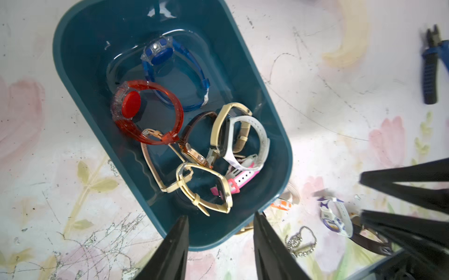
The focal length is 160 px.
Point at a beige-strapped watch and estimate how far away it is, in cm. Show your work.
Pixel: (223, 208)
Opposite edges: (179, 165), (230, 208)
Span in pixels = √((230 - 179)² + (208 - 165)²) = 67 px
Real span ≈ 7.1 cm
Depth = focal length × real span / span in pixels = 160 × 7.1 / 67 = 17.0 cm
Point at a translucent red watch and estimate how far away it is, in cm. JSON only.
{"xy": [125, 106], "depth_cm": 16.4}
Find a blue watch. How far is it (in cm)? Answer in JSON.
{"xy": [159, 50], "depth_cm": 17.3}
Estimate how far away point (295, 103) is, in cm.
26.2
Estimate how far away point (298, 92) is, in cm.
26.3
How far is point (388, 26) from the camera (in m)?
0.314
